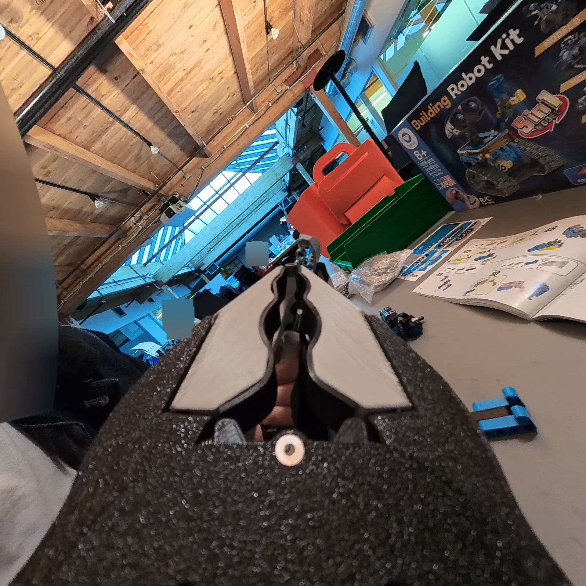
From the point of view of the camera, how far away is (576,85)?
252 mm

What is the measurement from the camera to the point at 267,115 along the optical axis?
4.686 m

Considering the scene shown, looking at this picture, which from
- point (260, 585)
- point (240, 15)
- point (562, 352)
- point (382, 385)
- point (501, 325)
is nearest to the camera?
point (260, 585)

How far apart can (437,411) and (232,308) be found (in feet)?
0.246

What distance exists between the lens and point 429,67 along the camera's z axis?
4.035 m

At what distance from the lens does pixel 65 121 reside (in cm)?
267.0

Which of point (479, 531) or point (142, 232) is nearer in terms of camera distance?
point (479, 531)

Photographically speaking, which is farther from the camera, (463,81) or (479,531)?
(463,81)

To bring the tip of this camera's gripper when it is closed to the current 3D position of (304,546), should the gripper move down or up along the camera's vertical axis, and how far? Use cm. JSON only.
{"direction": "down", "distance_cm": 5.6}

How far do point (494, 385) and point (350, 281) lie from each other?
14.61 inches

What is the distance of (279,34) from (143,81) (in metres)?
2.334

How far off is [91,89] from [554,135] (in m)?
3.870

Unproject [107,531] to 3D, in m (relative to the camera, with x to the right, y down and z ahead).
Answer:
(-0.031, 0.040, 0.041)

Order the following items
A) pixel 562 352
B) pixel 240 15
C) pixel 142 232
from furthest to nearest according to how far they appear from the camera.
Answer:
pixel 142 232 → pixel 240 15 → pixel 562 352

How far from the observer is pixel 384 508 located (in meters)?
0.043

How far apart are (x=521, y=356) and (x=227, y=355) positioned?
9.67 inches

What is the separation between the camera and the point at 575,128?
0.280 metres

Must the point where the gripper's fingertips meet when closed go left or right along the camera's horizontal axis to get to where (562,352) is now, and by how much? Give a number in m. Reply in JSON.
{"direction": "right", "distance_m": 0.203}

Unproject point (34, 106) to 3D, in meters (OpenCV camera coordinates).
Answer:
(-2.129, -1.536, 2.026)

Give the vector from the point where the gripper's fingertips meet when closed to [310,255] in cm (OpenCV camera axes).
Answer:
(1.2, -0.9, 0.8)

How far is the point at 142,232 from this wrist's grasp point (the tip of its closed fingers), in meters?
5.704

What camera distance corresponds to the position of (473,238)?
40.7 cm

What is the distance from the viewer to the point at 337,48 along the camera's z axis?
440.8cm

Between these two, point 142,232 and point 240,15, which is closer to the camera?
point 240,15

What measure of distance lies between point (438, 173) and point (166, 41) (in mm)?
3781

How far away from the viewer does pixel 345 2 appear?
3.995 metres

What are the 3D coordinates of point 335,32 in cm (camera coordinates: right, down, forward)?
(74.5, -451.9, 427.1)
